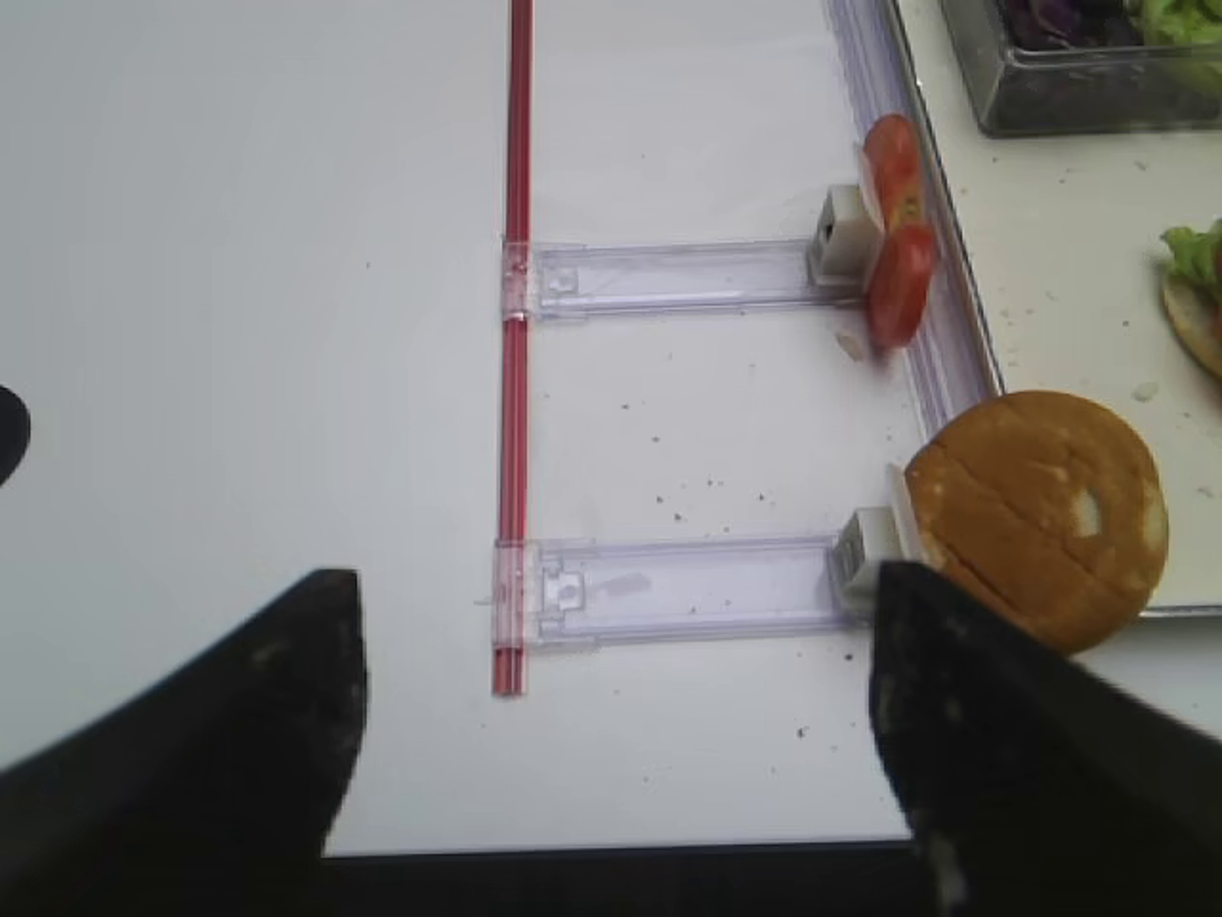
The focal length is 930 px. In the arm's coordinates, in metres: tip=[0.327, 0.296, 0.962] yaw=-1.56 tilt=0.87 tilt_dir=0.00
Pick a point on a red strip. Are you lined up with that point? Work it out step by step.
Red strip: pixel (510, 658)
Spot straight below the gripper: (604, 807)
Error right in the picture ≈ -0.032 m
Error up in the picture ≈ 0.048 m
Picture right, in the arm's axes = (cos(yaw), sin(yaw)) = (cos(-1.56), sin(-1.56)) = (0.011, -1.000)
Picture up, in the arm's axes = (-sin(yaw), cos(yaw)) = (1.000, 0.011)
Move = error right × picture right + error up × picture up = -0.032 × (0.011, -1.000) + 0.048 × (1.000, 0.011) = (0.048, 0.033) m
New position = tip + move = (0.327, 0.296) + (0.048, 0.033) = (0.375, 0.329) m
Distance to move = √(0.048² + 0.033²) = 0.058 m
Lined up (within 0.02 m)? 0.058 ≥ 0.02, so no
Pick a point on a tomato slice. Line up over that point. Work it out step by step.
Tomato slice: pixel (898, 295)
Spot straight below the gripper: (604, 807)
Error right in the picture ≈ 0.109 m
Error up in the picture ≈ 0.169 m
Picture right, in the arm's axes = (cos(yaw), sin(yaw)) = (cos(-1.56), sin(-1.56)) = (0.011, -1.000)
Picture up, in the arm's axes = (-sin(yaw), cos(yaw)) = (1.000, 0.011)
Move = error right × picture right + error up × picture up = 0.109 × (0.011, -1.000) + 0.169 × (1.000, 0.011) = (0.170, -0.107) m
New position = tip + move = (0.327, 0.296) + (0.170, -0.107) = (0.497, 0.189) m
Distance to move = √(0.170² + (-0.107)²) = 0.201 m
Already lined up (within 0.02 m)? 0.201 ≥ 0.02, so no
